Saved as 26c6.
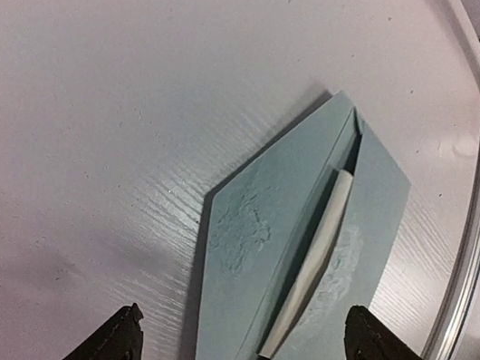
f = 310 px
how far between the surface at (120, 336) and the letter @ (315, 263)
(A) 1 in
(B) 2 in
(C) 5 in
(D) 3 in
(C)
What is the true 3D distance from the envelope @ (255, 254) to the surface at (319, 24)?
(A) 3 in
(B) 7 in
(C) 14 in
(B)
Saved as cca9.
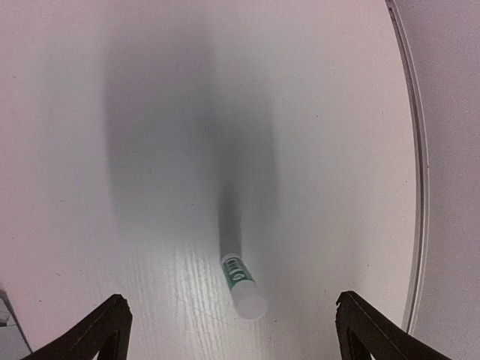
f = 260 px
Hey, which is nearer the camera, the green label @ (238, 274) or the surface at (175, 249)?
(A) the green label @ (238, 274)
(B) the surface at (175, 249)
(A)
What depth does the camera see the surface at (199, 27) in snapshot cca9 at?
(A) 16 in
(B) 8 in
(B)
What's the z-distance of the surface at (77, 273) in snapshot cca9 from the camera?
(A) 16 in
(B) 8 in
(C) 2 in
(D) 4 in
(B)
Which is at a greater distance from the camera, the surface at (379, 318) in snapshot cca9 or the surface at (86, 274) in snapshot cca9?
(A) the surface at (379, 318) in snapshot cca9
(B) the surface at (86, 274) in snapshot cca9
(B)
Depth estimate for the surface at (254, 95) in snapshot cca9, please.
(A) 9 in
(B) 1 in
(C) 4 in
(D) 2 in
(A)
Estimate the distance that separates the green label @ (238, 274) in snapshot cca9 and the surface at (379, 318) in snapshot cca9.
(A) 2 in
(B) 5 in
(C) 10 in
(B)
